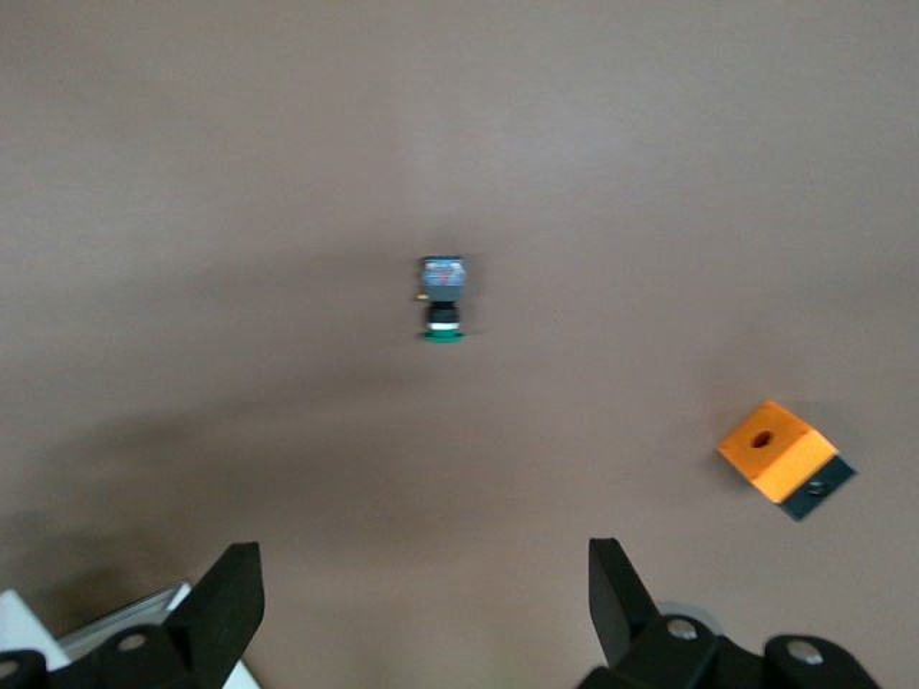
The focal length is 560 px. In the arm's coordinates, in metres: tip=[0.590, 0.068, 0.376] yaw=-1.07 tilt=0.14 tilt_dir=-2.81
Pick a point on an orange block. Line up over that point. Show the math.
Orange block: at (784, 457)
Going straight down, the gripper lands at: (455, 314)
Error right in the picture ≈ 0.293 m
Error up in the picture ≈ -0.124 m
Picture right, in the arm's axes = (cos(yaw), sin(yaw)) = (cos(-1.07), sin(-1.07)) = (0.480, -0.877)
Picture up, in the arm's axes = (-sin(yaw), cos(yaw)) = (0.877, 0.480)
Move = error right × picture right + error up × picture up = 0.293 × (0.480, -0.877) + (-0.124) × (0.877, 0.480) = (0.032, -0.316) m
Target = tip + move = (0.590, 0.068) + (0.032, -0.316) = (0.622, -0.248) m
Distance to move = √(0.032² + (-0.316)²) = 0.318 m
Lined up before moving (within 0.02 m)? 0.318 ≥ 0.02, so no
